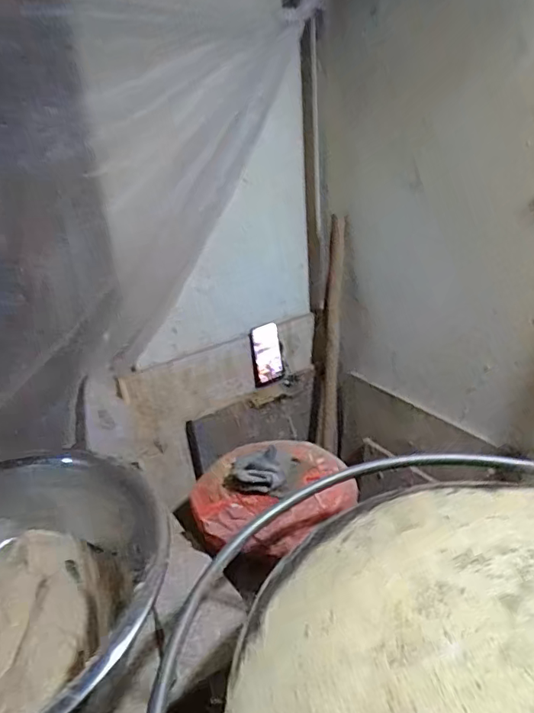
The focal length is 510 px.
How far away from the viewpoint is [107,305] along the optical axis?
44.30 inches

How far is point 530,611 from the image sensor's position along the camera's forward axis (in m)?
0.58

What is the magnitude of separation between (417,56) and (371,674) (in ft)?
3.92

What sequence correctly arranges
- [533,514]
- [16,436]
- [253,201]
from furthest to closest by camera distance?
[253,201] > [16,436] > [533,514]

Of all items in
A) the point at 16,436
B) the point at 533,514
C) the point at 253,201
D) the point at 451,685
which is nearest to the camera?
the point at 451,685

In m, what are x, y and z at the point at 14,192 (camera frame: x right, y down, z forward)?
(-0.500, -0.323, 1.011)

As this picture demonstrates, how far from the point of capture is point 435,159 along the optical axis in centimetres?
110.2

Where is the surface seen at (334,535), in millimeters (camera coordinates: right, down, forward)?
(94, 248, 710)

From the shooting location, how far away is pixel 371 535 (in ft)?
2.33

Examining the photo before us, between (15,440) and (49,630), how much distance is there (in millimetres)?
395

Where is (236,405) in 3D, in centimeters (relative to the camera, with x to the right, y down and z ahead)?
(-7.9, 12.6, 131.3)

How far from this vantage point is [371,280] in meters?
1.35

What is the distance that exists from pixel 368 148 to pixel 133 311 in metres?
0.68

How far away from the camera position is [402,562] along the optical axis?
659mm

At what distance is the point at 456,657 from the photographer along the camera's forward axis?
1.770 ft

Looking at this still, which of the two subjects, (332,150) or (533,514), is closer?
(533,514)

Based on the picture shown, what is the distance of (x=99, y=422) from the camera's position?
108.5cm

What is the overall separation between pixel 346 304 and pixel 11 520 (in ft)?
3.06

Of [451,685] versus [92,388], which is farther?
[92,388]

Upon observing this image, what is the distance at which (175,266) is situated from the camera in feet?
3.71

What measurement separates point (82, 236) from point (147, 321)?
0.768 feet

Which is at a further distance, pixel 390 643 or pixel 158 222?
pixel 158 222

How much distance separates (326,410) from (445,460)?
0.55 m
